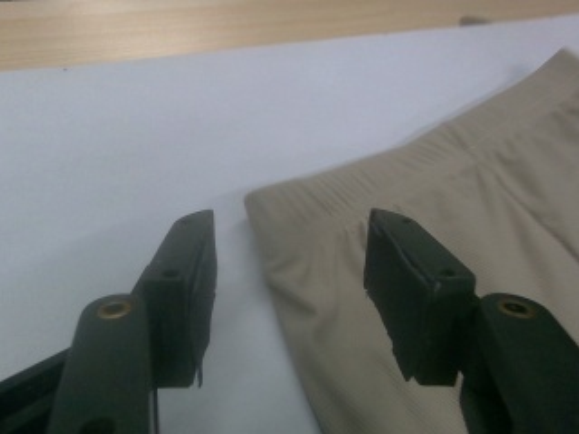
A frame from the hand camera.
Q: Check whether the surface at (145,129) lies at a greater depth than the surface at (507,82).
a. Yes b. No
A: b
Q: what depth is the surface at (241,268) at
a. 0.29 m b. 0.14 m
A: b
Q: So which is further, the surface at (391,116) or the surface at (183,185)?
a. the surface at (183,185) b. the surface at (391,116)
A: b
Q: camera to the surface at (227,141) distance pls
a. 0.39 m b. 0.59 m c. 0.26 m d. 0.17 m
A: d
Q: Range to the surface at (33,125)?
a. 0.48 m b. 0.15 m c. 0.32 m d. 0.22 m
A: b
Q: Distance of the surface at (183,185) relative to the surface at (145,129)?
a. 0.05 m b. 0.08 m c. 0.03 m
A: c
